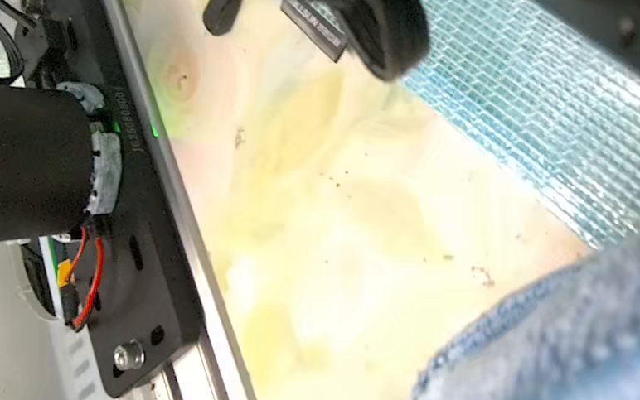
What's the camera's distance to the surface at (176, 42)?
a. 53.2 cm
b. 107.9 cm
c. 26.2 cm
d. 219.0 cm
c. 26.2 cm
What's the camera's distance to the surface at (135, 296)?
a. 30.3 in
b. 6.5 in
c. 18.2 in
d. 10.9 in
d. 10.9 in
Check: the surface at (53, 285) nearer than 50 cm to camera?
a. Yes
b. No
a. Yes
